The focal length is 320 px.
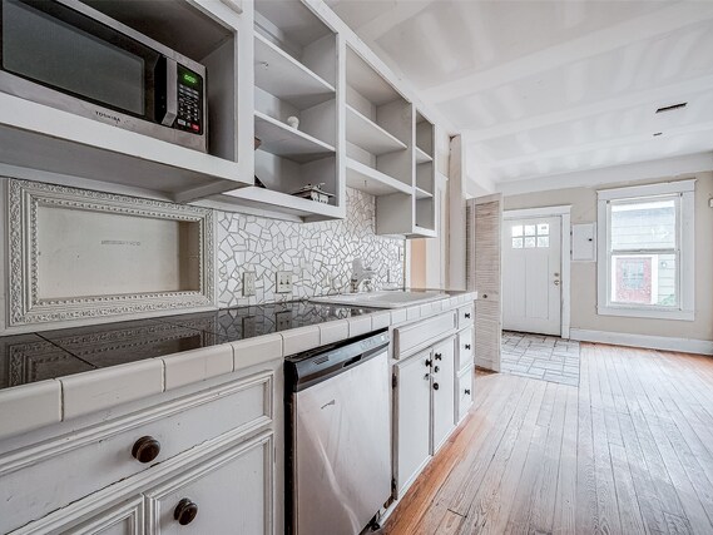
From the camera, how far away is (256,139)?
128 cm

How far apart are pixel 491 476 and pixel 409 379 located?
814 mm

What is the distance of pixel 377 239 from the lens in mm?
2464

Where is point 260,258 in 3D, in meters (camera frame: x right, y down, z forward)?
(-0.47, -0.04, 1.52)

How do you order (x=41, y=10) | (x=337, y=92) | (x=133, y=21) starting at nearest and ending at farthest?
(x=41, y=10) < (x=133, y=21) < (x=337, y=92)

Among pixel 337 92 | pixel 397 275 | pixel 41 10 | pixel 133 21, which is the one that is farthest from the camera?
pixel 397 275

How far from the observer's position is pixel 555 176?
17.6 ft

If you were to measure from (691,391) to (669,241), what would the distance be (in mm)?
2473

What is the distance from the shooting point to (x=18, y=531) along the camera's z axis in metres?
0.46

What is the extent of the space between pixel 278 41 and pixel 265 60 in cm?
36

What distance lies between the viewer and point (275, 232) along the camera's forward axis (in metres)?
1.60

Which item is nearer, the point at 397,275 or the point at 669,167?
the point at 397,275

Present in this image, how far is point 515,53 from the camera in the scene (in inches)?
87.6

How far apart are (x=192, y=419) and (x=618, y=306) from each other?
595 centimetres

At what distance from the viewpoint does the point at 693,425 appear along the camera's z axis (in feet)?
8.01

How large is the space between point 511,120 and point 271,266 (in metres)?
3.00

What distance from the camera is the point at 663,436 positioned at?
2.27m

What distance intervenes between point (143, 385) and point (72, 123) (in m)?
0.59

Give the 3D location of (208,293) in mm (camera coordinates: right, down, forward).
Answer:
(-609, 107, 1279)

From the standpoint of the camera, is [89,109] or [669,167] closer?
[89,109]

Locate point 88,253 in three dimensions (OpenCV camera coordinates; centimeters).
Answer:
(-86, -4, 98)

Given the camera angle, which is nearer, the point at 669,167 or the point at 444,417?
the point at 444,417

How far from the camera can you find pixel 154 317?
3.61ft
